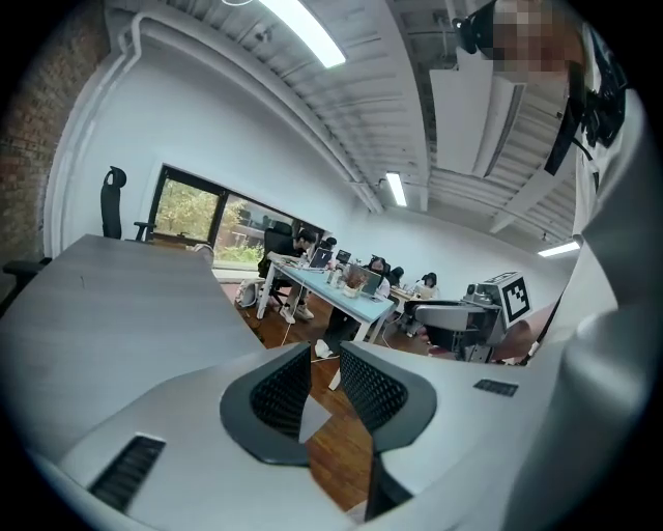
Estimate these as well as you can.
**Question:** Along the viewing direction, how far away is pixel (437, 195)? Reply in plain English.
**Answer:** It's 2.92m away.

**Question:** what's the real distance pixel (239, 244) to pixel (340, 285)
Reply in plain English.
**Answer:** Approximately 1.85m.

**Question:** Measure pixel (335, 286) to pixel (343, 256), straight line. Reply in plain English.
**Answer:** 2.39m

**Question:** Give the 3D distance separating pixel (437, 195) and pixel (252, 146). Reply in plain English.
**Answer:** Estimated: 3.68m.

